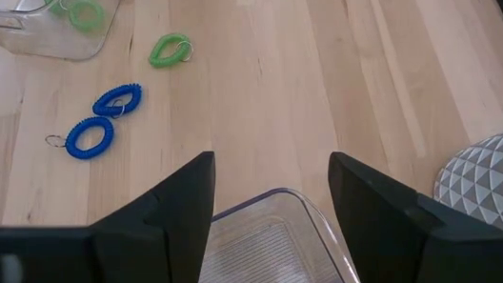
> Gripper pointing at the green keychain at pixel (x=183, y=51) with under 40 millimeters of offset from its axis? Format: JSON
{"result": false}
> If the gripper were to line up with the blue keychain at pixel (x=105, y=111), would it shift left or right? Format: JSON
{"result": "left"}
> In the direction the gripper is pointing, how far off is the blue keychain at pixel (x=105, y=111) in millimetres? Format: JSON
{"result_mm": 251}
